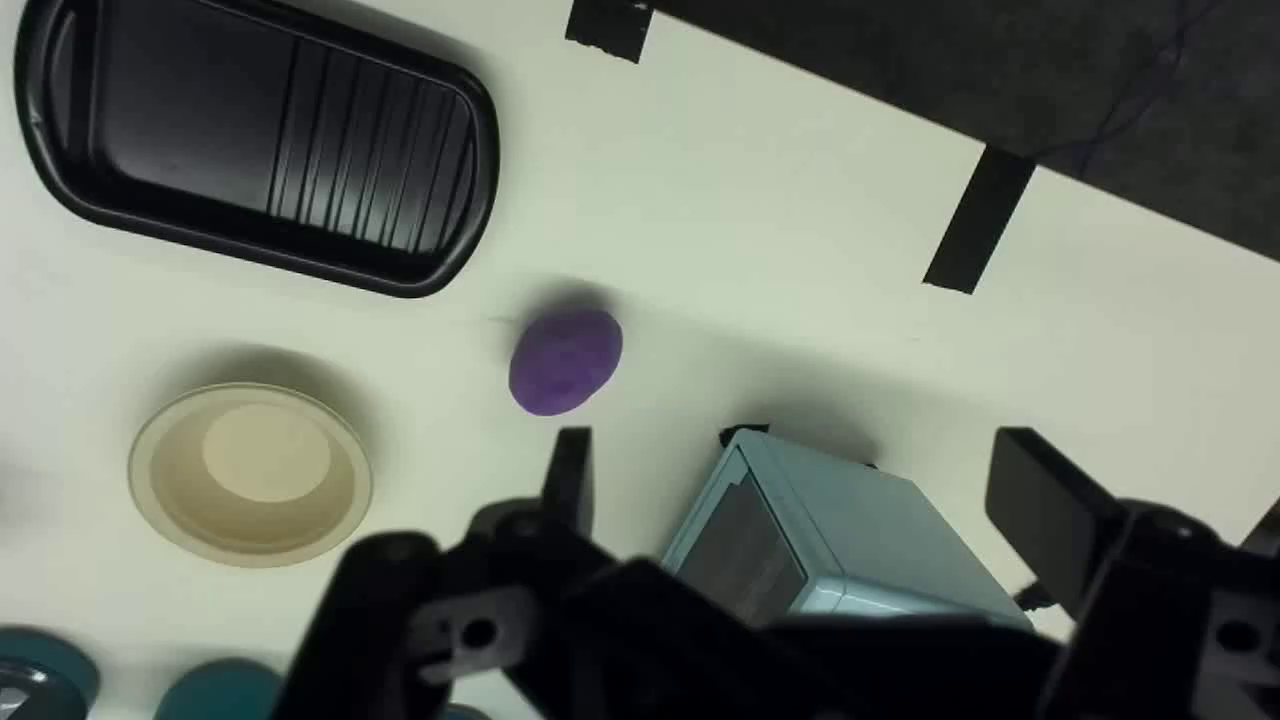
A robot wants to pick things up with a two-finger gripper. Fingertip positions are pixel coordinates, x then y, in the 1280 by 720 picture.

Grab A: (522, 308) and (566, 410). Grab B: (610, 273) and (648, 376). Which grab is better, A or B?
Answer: A

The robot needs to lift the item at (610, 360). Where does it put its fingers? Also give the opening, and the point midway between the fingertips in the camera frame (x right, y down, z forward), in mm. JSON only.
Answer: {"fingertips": [[501, 355], [627, 352]], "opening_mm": 89, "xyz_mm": [-55, -7, 522]}

